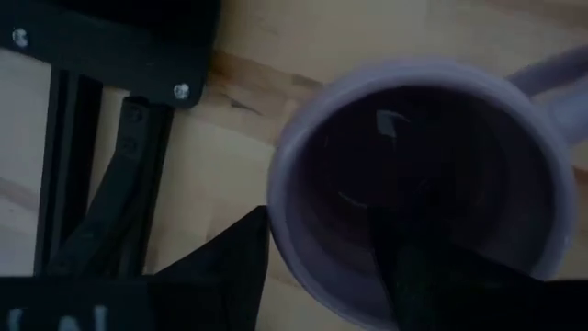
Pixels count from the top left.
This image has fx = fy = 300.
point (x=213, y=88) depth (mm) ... 191
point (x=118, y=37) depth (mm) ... 166
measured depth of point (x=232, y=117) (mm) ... 193
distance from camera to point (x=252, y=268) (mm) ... 78
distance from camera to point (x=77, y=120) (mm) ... 192
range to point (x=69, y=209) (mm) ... 209
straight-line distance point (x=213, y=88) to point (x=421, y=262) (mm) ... 164
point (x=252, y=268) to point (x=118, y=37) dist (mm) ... 160
